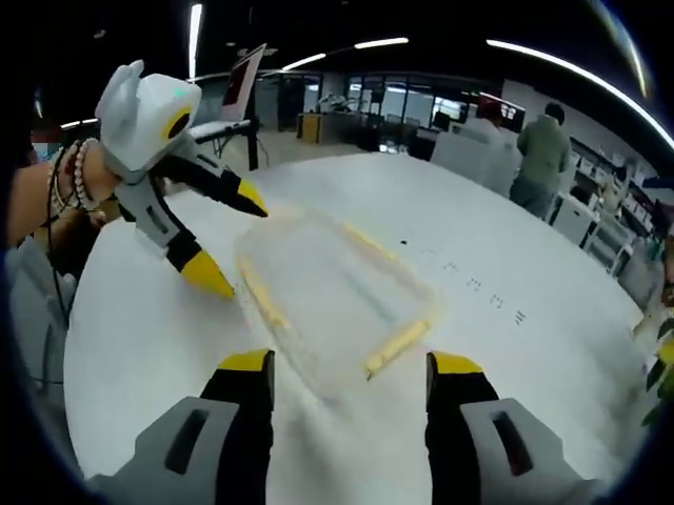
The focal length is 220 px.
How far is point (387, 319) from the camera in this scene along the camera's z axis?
0.22 m

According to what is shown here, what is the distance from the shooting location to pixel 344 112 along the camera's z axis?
444.8 centimetres

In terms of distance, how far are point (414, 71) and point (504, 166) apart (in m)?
4.67

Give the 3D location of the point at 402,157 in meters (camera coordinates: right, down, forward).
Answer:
(0.249, -0.432, 0.885)

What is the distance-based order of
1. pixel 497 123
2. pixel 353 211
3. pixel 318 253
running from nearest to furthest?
pixel 318 253 < pixel 353 211 < pixel 497 123

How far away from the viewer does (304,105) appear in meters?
4.51

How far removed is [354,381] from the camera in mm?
168

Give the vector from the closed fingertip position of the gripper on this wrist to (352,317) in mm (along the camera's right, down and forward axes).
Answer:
(-5, 7, 94)

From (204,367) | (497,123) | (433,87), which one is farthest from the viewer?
(433,87)

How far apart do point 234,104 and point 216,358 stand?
71.5 cm

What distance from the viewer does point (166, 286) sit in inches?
8.69

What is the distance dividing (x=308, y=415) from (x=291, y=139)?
17.992 feet

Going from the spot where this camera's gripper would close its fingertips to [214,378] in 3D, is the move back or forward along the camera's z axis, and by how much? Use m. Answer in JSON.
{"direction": "back", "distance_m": 0.057}

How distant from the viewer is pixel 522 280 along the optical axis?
286mm

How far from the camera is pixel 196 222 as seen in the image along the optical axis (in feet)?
1.13

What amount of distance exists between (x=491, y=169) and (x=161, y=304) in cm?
132.8

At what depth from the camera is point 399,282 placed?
268 millimetres

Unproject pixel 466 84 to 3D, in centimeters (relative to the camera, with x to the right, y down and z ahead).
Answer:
(248.3, -355.1, 307.0)

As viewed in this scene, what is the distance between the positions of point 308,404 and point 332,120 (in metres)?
5.21

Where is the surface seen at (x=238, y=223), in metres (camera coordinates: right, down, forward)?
(-0.183, -0.056, 0.348)

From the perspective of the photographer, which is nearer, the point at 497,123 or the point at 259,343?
the point at 259,343

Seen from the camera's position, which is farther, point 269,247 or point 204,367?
point 269,247

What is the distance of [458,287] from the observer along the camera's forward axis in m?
0.27

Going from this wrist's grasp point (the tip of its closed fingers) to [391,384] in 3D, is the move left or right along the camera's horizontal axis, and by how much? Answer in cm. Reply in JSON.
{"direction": "right", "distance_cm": 2.8}

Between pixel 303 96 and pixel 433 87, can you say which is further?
pixel 303 96

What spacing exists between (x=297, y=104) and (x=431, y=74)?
323.5 cm

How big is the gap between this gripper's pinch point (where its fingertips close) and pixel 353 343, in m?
0.07
